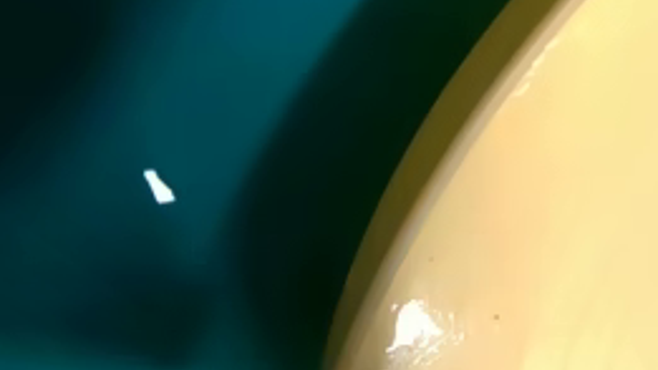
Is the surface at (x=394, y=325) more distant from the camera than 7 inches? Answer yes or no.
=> no
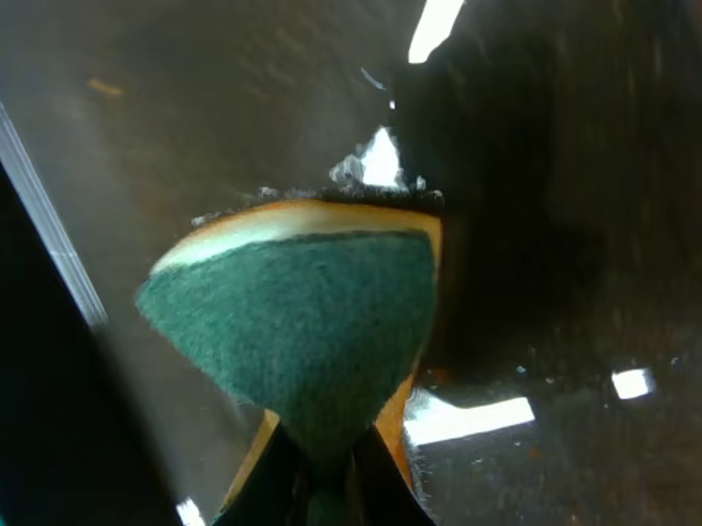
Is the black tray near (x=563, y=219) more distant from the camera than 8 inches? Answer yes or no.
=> no
